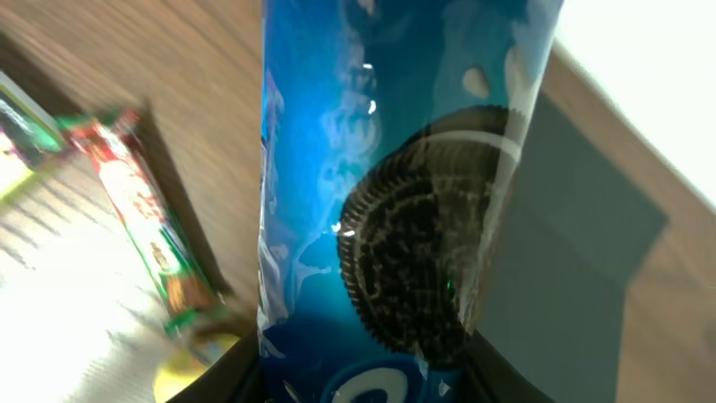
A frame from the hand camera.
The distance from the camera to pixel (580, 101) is 295mm.
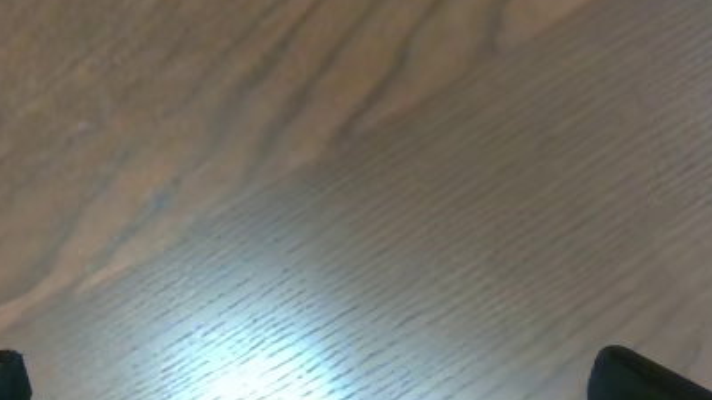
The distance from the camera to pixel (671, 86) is 249mm.
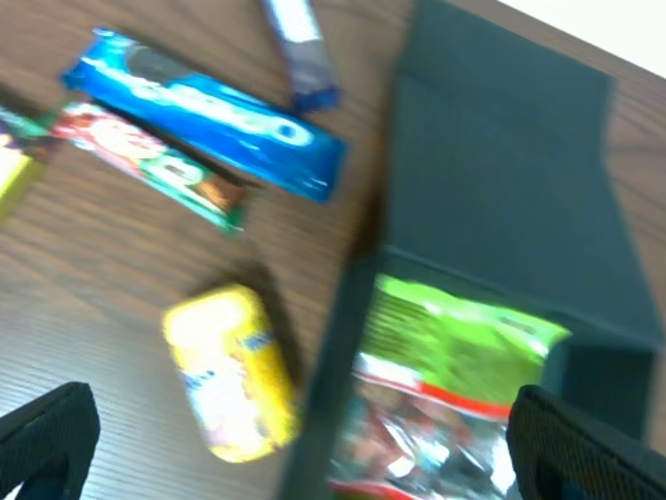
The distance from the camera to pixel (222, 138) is 287mm.
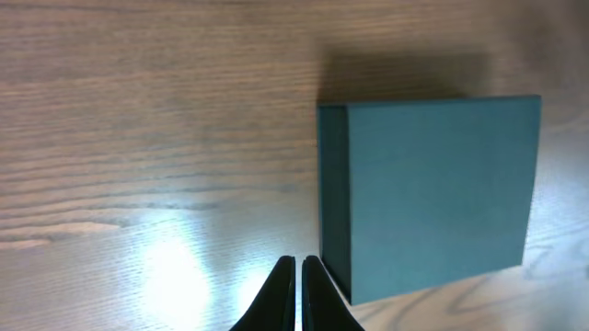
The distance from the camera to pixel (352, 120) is 240mm.
